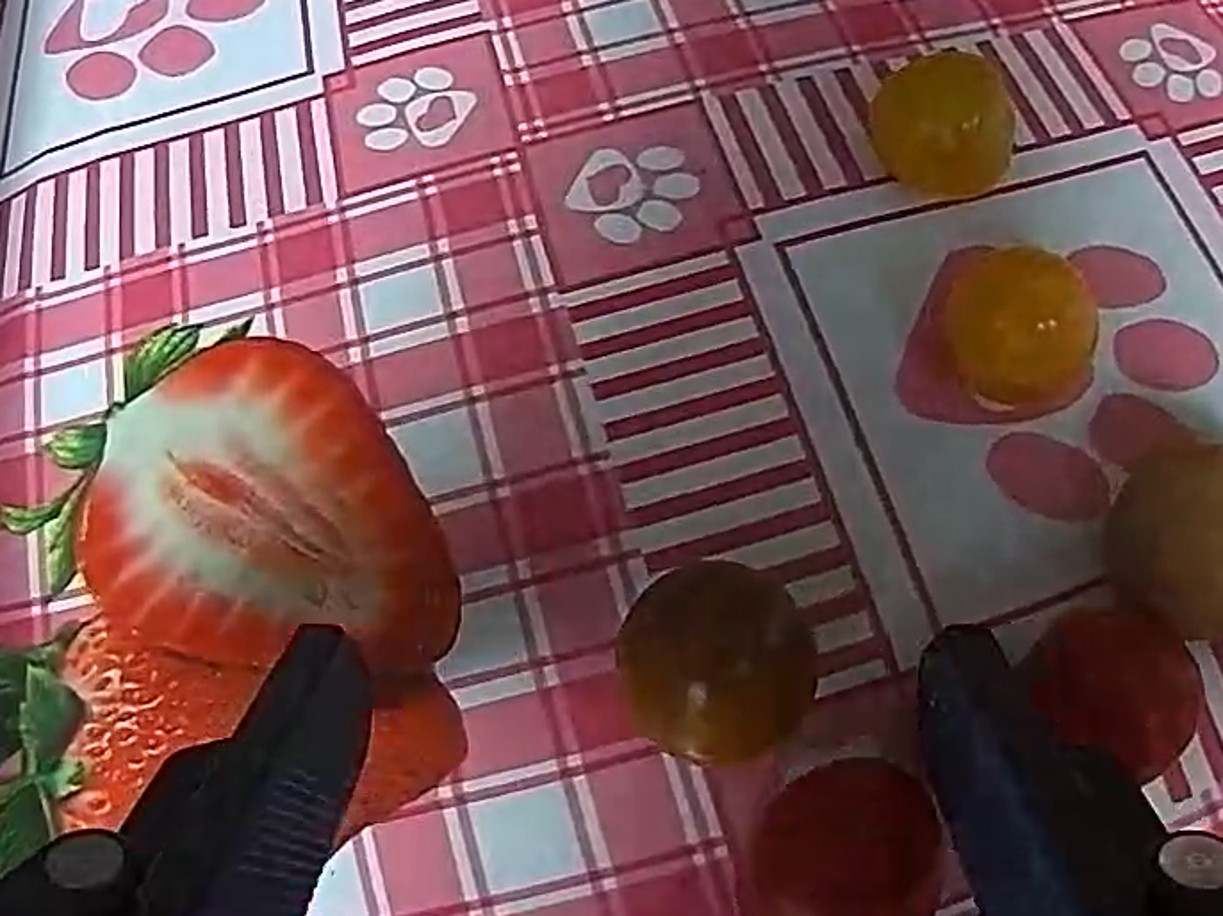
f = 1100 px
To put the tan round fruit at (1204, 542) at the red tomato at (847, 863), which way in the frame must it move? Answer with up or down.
down

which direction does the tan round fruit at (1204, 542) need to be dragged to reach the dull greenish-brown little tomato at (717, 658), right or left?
left

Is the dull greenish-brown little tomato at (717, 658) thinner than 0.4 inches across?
no

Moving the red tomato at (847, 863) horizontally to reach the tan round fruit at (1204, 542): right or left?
right

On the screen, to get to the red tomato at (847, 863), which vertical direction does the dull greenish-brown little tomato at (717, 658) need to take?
down

